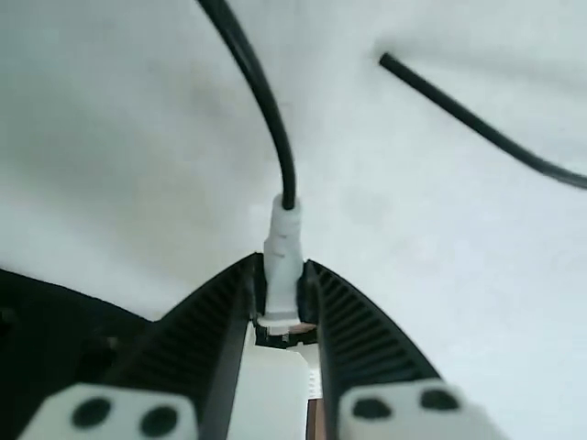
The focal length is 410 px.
Operator: Could you estimate how far the spot at [391, 20] is from the camera? Answer in mm. Just the number.
Robot: 93
Operator: Compute the depth of the spot at [514, 76] in camera coordinates. Answer in mm. Just the number.
Robot: 102
Operator: Could you estimate how far the spot at [353, 299] is from the camera? Answer in mm. Just the number.
Robot: 111
Operator: I need to know which of the spot at [467, 306] and the spot at [249, 26] is farther from the camera.
Robot: spot at [467, 306]
